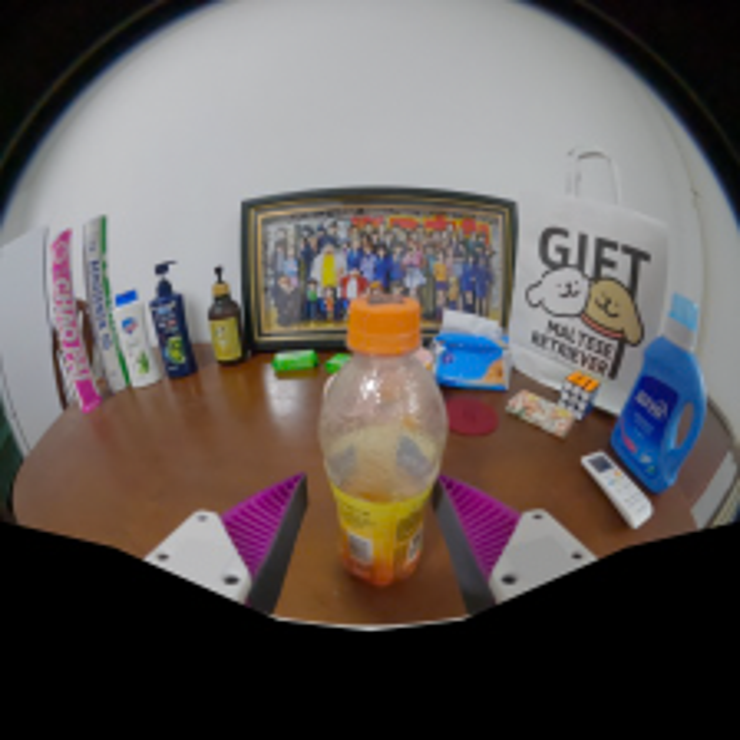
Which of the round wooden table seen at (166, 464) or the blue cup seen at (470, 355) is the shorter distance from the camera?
round wooden table
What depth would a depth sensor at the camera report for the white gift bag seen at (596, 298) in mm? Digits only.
354
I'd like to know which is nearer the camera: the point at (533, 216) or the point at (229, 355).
point at (533, 216)
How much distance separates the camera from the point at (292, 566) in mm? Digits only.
196
